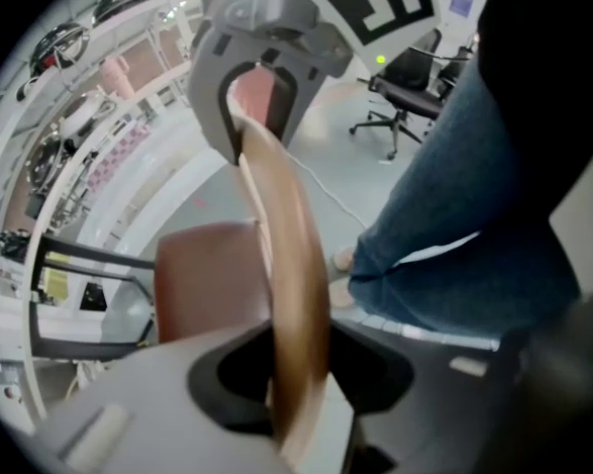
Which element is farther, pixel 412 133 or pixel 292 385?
pixel 412 133

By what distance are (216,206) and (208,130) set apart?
0.91 meters

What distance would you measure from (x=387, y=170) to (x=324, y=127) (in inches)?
24.35

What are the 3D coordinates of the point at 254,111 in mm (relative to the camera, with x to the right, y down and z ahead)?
(-404, -1202, 1202)

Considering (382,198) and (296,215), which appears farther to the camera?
(382,198)

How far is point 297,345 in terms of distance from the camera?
0.07m

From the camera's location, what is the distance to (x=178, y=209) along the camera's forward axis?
910mm

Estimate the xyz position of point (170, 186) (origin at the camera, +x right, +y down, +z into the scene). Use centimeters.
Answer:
(-114.6, -47.2, 112.4)

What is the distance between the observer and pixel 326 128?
110.5 centimetres

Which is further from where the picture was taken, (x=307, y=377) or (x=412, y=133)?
(x=412, y=133)

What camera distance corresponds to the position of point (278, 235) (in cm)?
8.8

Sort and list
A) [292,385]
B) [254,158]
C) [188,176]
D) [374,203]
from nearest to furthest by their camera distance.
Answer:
[292,385] → [254,158] → [374,203] → [188,176]

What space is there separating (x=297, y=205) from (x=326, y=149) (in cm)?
113.5

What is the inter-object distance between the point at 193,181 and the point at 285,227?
55.68 inches

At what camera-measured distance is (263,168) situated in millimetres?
102

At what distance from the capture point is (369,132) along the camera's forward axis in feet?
3.60

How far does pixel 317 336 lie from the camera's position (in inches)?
2.67

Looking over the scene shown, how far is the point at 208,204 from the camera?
0.90 meters

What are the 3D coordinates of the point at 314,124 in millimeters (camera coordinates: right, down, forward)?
(151, -953, 1127)

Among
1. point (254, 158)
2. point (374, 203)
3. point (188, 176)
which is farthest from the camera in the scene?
point (188, 176)

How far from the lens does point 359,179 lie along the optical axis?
912 mm

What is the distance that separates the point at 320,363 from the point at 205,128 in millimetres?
170

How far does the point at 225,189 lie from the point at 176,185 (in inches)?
25.50
